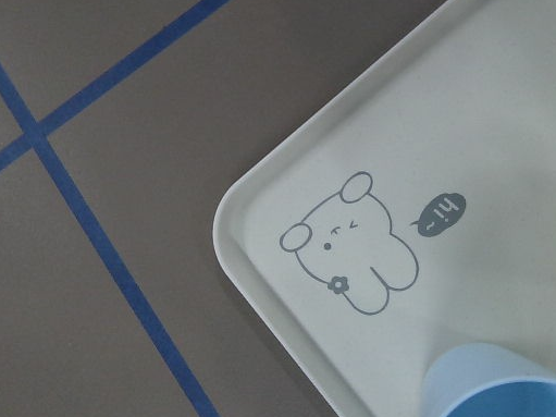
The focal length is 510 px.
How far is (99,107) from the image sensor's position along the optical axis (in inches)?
11.28

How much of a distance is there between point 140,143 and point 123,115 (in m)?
0.02

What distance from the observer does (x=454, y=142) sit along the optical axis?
9.99 inches

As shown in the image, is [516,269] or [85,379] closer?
[516,269]

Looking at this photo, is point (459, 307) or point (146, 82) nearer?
point (459, 307)

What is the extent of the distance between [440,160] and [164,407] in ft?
0.65

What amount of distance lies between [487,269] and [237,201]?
13.2cm

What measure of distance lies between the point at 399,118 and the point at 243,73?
87mm

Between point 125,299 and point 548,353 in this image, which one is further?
point 125,299

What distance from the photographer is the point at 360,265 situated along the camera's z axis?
262mm

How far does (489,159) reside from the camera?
0.25 m

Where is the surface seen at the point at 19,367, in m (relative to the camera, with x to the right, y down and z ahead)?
(-0.148, 0.091, 0.294)

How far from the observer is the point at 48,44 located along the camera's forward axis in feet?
0.96

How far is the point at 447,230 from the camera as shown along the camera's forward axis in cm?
25.5

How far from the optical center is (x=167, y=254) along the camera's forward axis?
11.04 inches

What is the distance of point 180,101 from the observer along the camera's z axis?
27.9 cm

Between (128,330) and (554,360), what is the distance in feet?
0.73

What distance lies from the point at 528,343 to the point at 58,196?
26.3 cm

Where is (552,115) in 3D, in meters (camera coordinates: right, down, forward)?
(0.136, -0.046, 0.246)

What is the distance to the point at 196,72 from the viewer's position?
0.28 meters

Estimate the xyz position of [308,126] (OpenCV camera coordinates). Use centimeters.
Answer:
(1.6, -4.2, 25.8)
